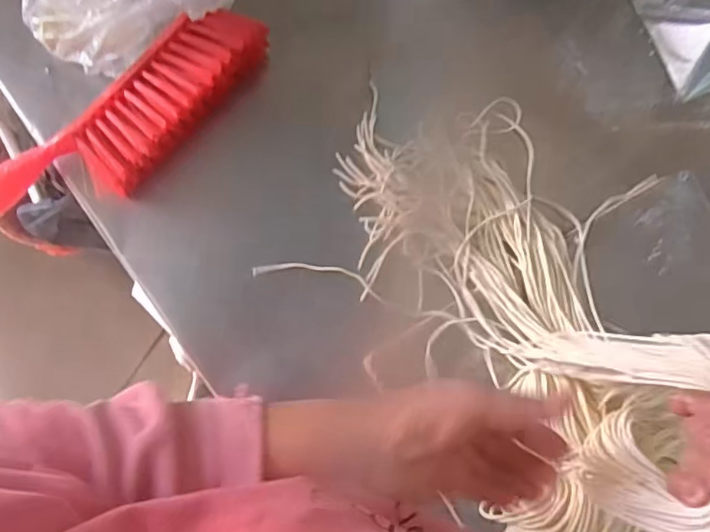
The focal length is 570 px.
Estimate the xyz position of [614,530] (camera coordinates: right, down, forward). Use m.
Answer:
(0.202, 0.210, 0.451)

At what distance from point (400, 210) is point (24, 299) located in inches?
38.13

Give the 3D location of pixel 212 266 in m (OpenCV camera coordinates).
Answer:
(-0.125, 0.002, 0.483)

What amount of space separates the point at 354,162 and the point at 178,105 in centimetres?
15.7

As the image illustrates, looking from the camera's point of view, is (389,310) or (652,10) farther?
(652,10)

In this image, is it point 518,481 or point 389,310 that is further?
point 389,310

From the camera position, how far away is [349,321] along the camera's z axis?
0.497m

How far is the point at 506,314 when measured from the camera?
499mm

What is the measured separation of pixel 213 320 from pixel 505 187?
28.8 cm

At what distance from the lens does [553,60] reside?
0.561 m

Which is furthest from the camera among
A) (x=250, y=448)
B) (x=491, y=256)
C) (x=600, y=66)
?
(x=600, y=66)

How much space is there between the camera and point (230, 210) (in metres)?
0.492

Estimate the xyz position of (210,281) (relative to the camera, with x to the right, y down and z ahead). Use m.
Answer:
(-0.127, 0.015, 0.482)

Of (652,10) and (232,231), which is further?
(652,10)

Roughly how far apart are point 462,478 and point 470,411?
9.2 centimetres

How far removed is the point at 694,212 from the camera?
553 millimetres

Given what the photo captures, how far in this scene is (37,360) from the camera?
1.138 metres

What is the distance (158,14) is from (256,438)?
36.5cm

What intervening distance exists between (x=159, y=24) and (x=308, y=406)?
352 millimetres

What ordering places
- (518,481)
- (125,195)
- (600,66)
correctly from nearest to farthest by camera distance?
(518,481), (125,195), (600,66)

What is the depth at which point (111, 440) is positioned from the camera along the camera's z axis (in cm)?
27.3

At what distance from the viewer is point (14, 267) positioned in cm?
112.5

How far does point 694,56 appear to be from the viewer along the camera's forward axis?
1.836 ft
